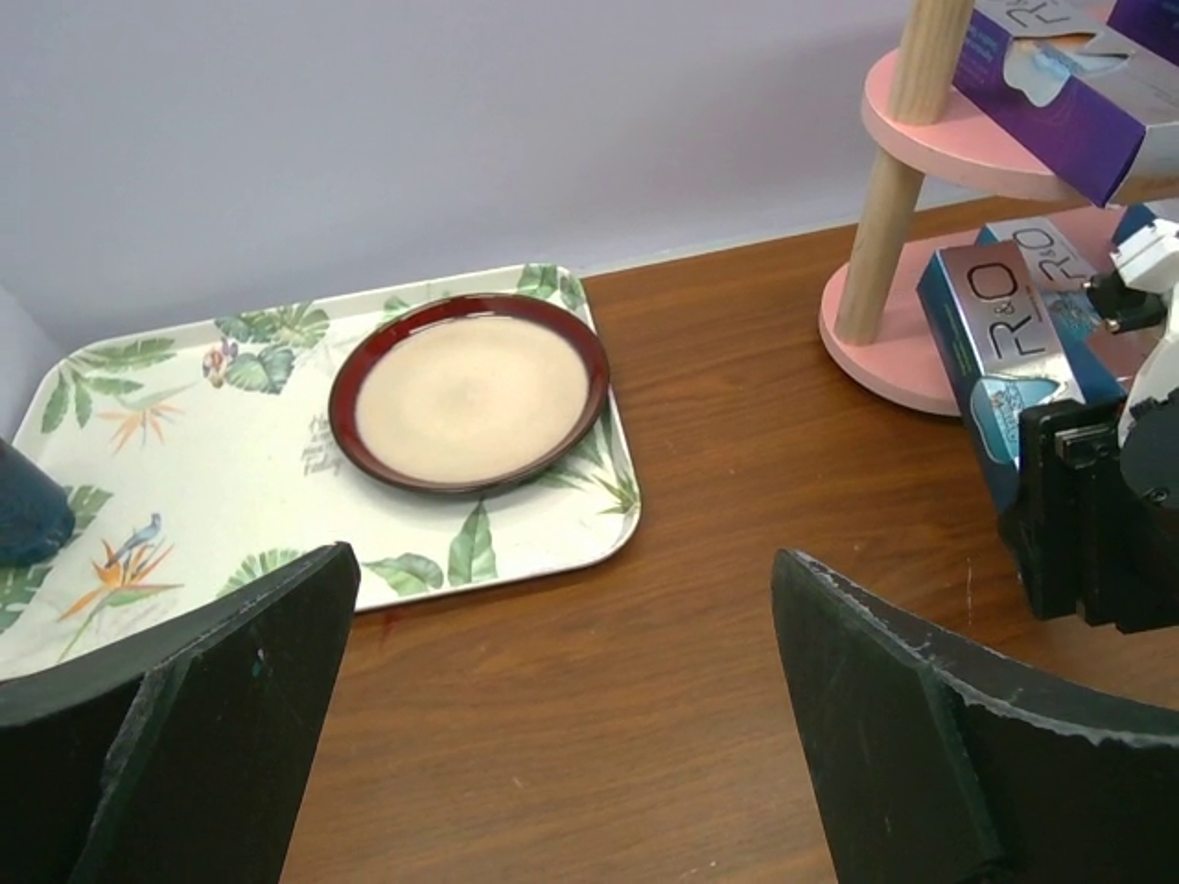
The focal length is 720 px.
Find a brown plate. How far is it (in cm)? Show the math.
Position in the image: (472, 391)
Opposite edges: (330, 394), (607, 394)
Size in pixels = 607 − 330 = 277 px
Real size ≈ 20.1 cm
Distance from the camera = focal length × real size / size in pixels = 720 × 20.1 / 277 = 52.2 cm
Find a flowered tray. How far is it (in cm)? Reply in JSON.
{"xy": [203, 468], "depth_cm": 51.7}
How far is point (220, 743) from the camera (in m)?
0.094
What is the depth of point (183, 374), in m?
0.585
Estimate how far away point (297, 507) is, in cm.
48.7
